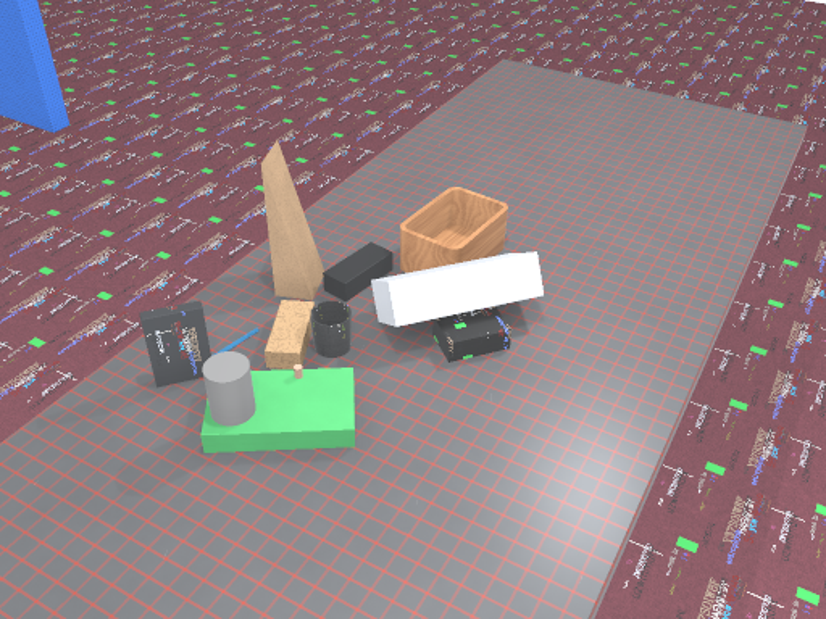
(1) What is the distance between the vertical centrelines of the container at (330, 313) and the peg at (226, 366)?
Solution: around 15 cm
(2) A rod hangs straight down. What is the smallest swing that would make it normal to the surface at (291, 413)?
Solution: around 0°
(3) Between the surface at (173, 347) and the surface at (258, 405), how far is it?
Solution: around 11 cm
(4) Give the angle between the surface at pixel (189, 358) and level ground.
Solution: around 90°
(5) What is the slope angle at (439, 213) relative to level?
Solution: around 90°
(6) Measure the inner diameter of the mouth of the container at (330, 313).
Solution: around 4 cm
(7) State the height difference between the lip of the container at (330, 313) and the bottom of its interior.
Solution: around 4 cm
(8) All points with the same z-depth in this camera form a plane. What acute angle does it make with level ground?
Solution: around 52°
